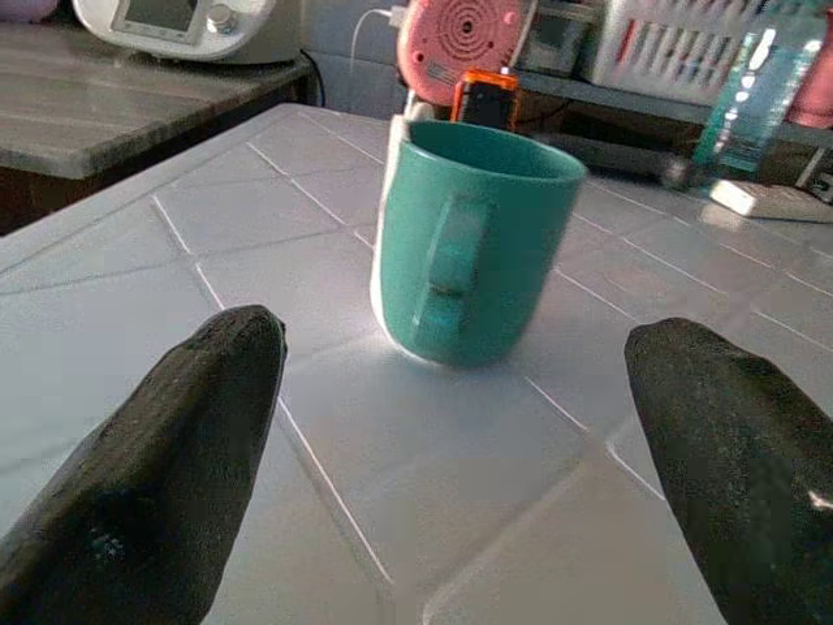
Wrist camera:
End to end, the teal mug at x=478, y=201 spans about 113 mm.
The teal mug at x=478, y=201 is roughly 71 mm across.
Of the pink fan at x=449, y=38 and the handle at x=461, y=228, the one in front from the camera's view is the handle.
